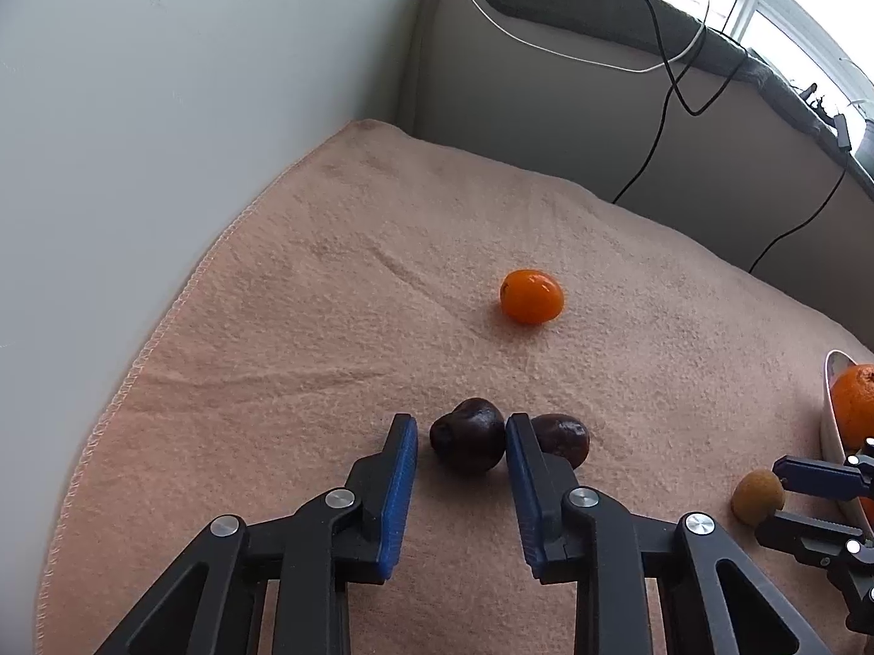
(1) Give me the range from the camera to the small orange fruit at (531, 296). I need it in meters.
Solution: approx. 0.163 m
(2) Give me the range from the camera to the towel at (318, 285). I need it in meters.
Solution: approx. 0.154 m
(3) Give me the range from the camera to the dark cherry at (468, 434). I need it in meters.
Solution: approx. 0.115 m
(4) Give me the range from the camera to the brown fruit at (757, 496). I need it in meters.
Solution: approx. 0.123 m
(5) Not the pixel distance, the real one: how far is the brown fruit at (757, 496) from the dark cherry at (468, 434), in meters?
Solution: approx. 0.136 m
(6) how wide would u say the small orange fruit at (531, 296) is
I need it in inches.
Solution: approx. 1.2 in
